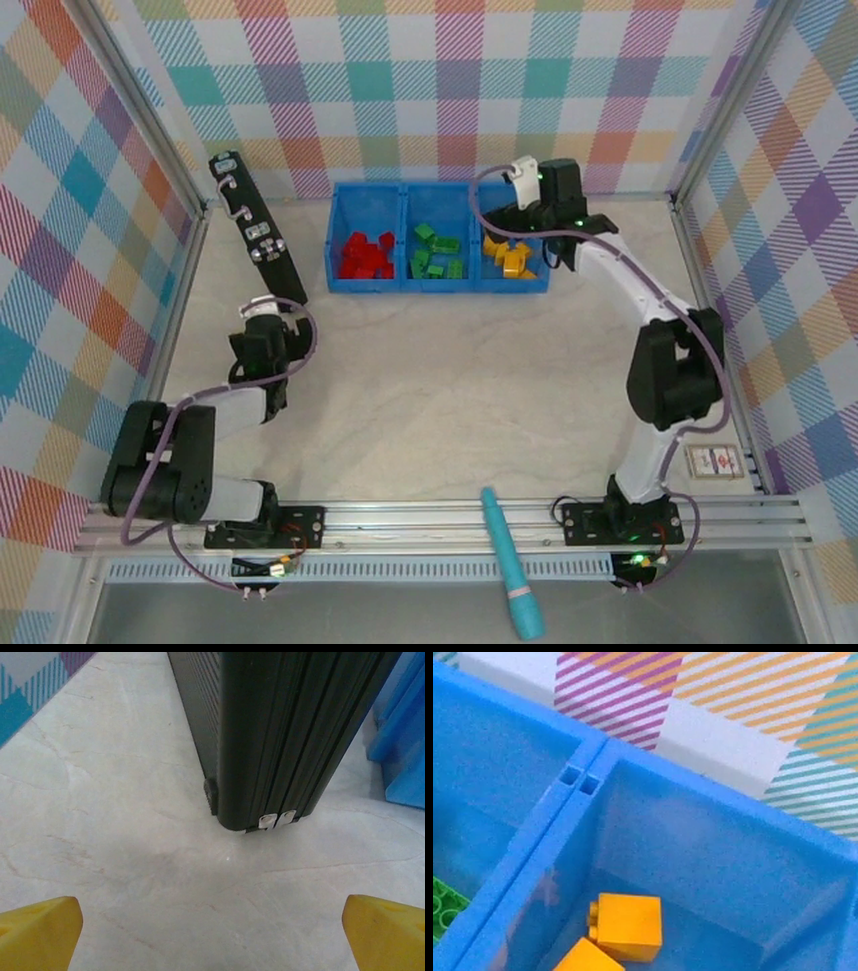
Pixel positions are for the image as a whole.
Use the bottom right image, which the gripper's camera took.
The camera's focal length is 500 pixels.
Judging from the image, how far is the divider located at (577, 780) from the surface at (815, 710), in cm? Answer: The vector from the divider located at (577, 780) to the surface at (815, 710) has a length of 16.3 centimeters.
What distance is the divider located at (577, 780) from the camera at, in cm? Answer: Seen from the camera, the divider located at (577, 780) lies at a depth of 25.3 centimeters.
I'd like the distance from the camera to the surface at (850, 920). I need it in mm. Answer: The surface at (850, 920) sits 235 millimeters from the camera.
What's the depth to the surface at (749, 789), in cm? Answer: From where the picture was taken, the surface at (749, 789) is about 39.2 centimeters away.
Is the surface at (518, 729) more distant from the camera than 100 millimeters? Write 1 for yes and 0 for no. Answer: 1
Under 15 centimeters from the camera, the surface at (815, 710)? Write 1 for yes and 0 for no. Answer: 0
